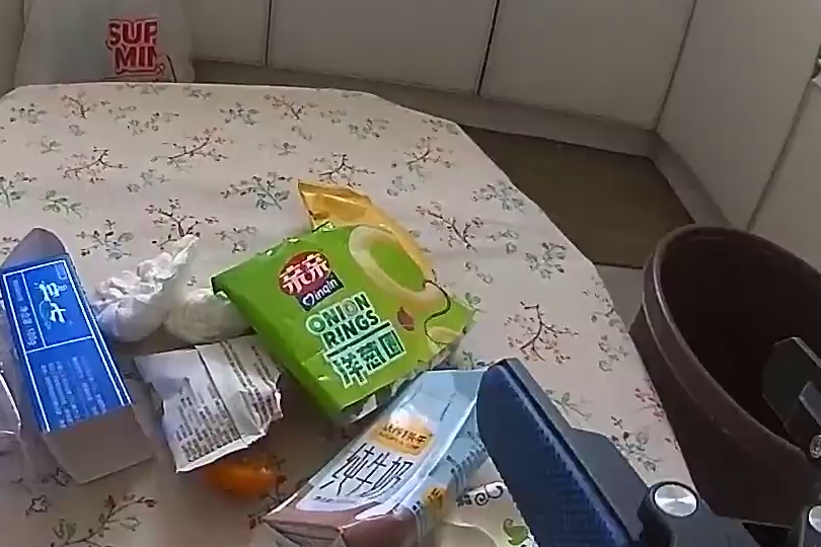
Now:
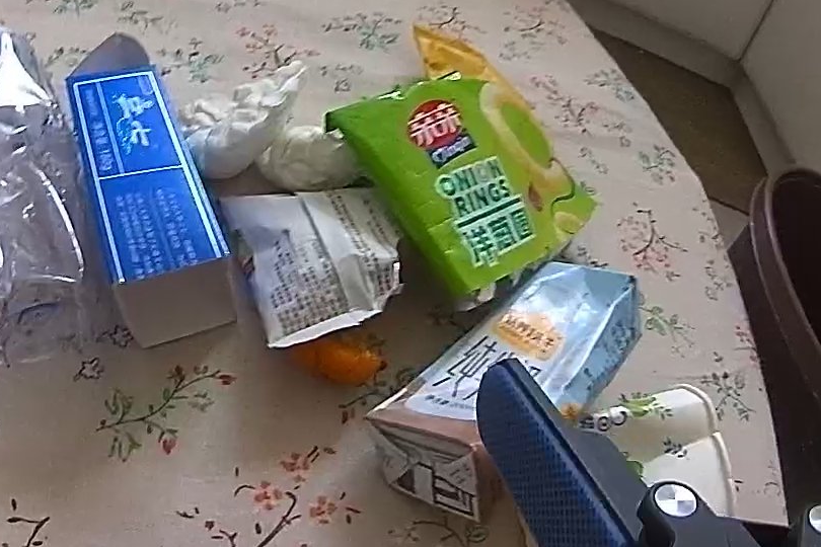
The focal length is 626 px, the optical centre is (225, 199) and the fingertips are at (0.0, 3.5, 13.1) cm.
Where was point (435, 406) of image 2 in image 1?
[320, 504]
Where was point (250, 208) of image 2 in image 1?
[159, 363]
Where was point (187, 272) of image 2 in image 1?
[100, 419]
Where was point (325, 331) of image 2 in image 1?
[220, 455]
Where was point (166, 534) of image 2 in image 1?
out of view
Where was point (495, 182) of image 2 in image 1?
[362, 314]
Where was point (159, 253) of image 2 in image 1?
[76, 407]
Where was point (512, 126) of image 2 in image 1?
[382, 261]
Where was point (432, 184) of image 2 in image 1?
[303, 325]
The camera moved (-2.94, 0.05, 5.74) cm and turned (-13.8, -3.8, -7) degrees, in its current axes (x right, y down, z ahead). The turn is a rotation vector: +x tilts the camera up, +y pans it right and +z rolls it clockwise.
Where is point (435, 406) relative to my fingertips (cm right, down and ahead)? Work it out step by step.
Match in image 1: (320, 504)
Lens distortion: too large to triangulate
Depth by eye ≈ 20.1 cm
Right of the camera ≈ 7.3 cm
Down from the camera ≈ 7.2 cm
From the fingertips = (right, down, depth) - fingertips = (7.3, 7.2, 20.1) - (0.0, 3.5, 13.1) = (7.3, 3.7, 7.0) cm
If I closed now, would that point be between the fingertips? no
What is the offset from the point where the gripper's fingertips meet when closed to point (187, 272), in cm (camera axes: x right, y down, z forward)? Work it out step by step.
Match in image 1: (100, 419)
Lens distortion: too large to triangulate
Depth by eye ≈ 20.4 cm
Right of the camera = (x - centre x) · depth / focal length = (187 - 225) · 20.4 / 626 = -1.2 cm
Down from the camera = (y - centre y) · depth / focal length = (272 - 199) · 20.4 / 626 = 2.4 cm
From the fingertips = (right, down, depth) - fingertips = (-1.2, 2.4, 20.4) - (0.0, 3.5, 13.1) = (-1.2, -1.1, 7.3) cm
If I closed now, would that point be between the fingertips? no
